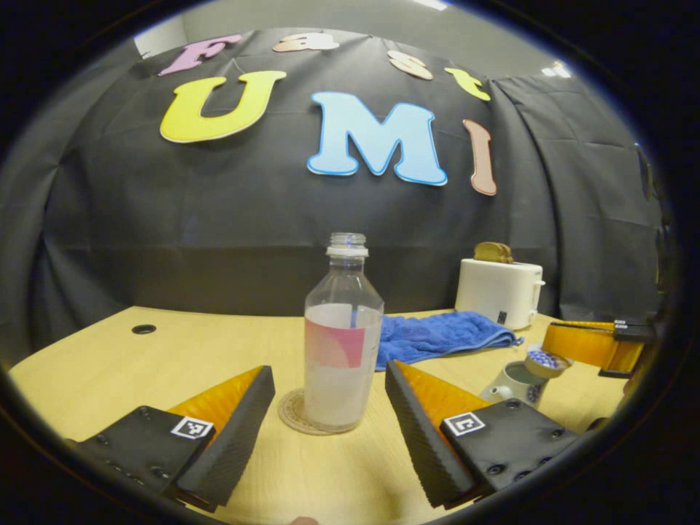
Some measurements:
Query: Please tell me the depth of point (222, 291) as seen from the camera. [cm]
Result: about 48.3 cm
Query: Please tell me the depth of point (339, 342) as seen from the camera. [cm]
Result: about 16.5 cm
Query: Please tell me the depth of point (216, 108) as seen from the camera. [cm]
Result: about 41.9 cm
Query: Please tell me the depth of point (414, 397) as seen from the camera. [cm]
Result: about 9.3 cm
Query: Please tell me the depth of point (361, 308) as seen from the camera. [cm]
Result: about 16.9 cm
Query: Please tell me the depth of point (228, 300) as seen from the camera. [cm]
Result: about 49.0 cm
